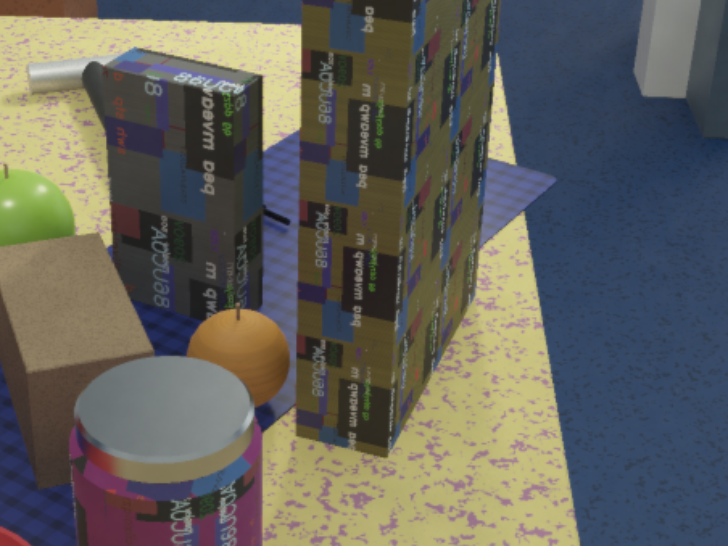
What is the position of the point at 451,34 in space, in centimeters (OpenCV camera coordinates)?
(4.6, -12.5, 77.2)

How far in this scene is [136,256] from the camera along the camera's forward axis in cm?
93.8

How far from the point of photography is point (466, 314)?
0.961m

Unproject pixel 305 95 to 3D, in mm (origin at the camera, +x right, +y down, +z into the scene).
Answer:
(-29, -88, 729)

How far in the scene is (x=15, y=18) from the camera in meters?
1.393

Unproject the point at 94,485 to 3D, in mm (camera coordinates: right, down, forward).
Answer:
(-120, 95, 646)

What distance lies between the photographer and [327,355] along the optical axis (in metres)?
0.802

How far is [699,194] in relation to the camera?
2773 mm

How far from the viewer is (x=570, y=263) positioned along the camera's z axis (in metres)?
2.532

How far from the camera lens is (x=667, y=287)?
247.4 cm

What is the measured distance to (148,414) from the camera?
65.8 cm

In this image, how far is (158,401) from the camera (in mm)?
667
